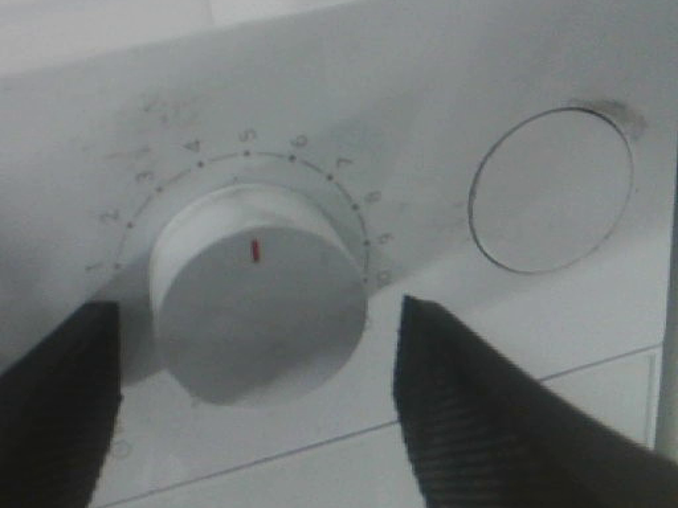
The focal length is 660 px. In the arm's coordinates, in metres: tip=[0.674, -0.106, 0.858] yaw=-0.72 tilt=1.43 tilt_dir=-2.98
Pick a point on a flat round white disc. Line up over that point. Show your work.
Flat round white disc: pixel (552, 192)
Going straight down, the gripper lands at: (296, 341)
Error right in the image ≈ -0.017 m (measured in the arm's xy plane; from this camera angle, the point appears right of the landing spot)
Error up in the image ≈ -0.002 m
Image right, in the arm's axes = (cos(yaw), sin(yaw)) = (cos(-0.72), sin(-0.72)) = (0.752, -0.659)
Image up, in the arm's axes = (-sin(yaw), cos(yaw)) = (0.659, 0.752)
Move = error right · image right + error up · image up = -0.017 · (0.752, -0.659) + (-0.002) · (0.659, 0.752) = (-0.014, 0.010) m
Target = tip + move = (0.674, -0.106) + (-0.014, 0.010) = (0.660, -0.096) m
Length of the move = √((-0.014)² + 0.010²) = 0.017 m
Lined up to begin with (within 0.02 m)? 0.017 < 0.02, so yes
